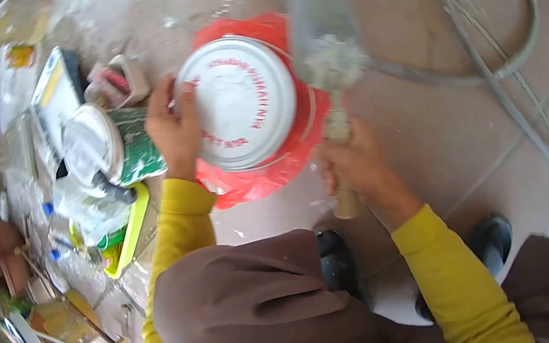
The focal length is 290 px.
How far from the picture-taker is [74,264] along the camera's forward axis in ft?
3.154

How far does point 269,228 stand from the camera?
65.0 cm

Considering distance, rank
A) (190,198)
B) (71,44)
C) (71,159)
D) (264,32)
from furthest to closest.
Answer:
(71,44), (71,159), (264,32), (190,198)

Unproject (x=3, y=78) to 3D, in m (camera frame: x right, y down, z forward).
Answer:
(-1.344, -0.484, 0.909)

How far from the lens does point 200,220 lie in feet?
1.245

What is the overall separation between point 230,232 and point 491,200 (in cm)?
57.1

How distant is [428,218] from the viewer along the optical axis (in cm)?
28.4

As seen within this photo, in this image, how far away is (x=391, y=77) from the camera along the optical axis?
0.465 metres

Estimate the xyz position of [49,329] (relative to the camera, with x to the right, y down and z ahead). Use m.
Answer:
(-0.863, 0.649, 0.749)

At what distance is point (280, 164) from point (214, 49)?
0.193 metres

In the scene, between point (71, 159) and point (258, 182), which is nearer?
point (258, 182)

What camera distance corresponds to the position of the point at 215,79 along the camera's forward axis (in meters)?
0.370

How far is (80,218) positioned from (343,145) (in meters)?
0.538

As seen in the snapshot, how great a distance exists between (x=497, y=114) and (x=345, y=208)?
1.243 feet

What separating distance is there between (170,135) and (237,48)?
147mm

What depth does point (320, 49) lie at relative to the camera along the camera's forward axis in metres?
0.322

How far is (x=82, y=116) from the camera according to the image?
468 millimetres

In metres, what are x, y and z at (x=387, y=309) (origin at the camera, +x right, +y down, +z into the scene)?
(0.256, 0.296, 0.543)

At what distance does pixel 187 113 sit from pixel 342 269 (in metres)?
0.380

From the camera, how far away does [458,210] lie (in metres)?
0.473

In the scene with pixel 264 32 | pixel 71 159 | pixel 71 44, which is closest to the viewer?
pixel 264 32

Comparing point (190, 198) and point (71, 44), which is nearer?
point (190, 198)
